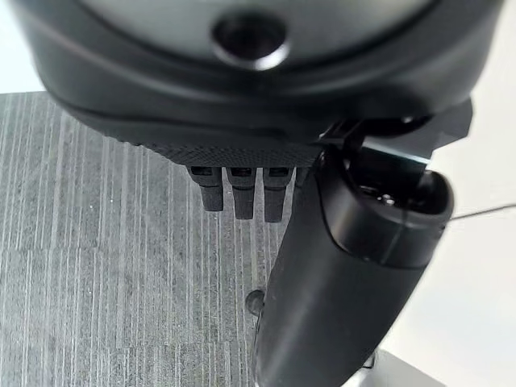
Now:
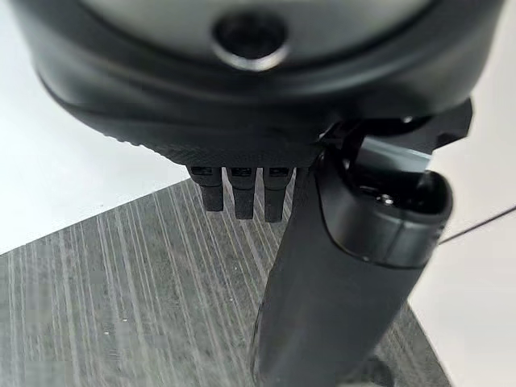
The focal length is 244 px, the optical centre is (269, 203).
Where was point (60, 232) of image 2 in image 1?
hidden
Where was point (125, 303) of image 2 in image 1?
[115, 187]
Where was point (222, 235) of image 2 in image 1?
hidden
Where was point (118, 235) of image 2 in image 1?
hidden
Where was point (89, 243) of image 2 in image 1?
hidden
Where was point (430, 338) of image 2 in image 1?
hidden
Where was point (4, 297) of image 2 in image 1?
out of view
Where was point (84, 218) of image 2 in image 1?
hidden
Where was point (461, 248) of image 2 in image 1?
hidden
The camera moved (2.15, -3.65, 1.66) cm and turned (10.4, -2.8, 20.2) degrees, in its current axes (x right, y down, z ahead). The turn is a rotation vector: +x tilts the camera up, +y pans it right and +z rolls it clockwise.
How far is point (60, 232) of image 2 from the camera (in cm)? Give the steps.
Same point in image 1: hidden, so can't triangulate
Estimated depth ~ 55.5 cm
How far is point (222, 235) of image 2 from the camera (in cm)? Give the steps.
Same point in image 1: hidden, so can't triangulate
Estimated depth ~ 54.3 cm
